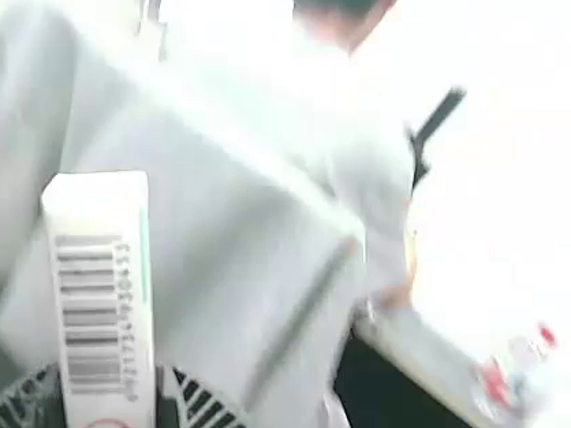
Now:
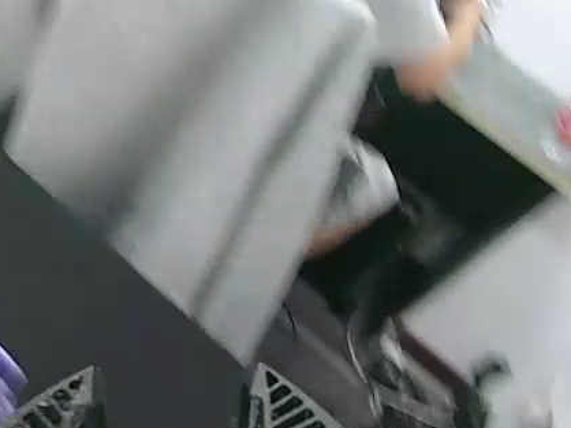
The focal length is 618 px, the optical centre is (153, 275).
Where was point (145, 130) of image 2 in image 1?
hidden
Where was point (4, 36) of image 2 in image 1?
[3, 222]
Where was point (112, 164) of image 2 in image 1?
hidden
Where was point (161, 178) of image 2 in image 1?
hidden
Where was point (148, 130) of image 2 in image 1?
hidden
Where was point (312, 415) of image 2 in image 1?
on the gripper
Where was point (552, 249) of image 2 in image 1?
out of view
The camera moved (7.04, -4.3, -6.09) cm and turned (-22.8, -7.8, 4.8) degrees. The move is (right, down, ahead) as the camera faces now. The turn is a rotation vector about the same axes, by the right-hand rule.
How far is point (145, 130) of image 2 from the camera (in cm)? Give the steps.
In image 1: hidden, so can't triangulate
Estimated depth ≈ 66.1 cm
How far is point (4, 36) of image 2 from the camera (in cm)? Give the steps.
In image 1: (3, 222)
Lens distortion: small
Without the rotation = (3, 222) rotated by (22.8, 7.8, -4.8) degrees = (63, -33)
Disparity in y = -33 - 36 = -69 px
Pixels from centre = -33 - 275 = -308 px
Depth = (focal length × move down - pixels from centre × move ahead) / disparity = (618 × (-4.3) - (-308) × (-6.09)) / (-69) = (-2657.4 - 1875.72) / (-69) = -4533.12 / (-69) = 65.7 cm
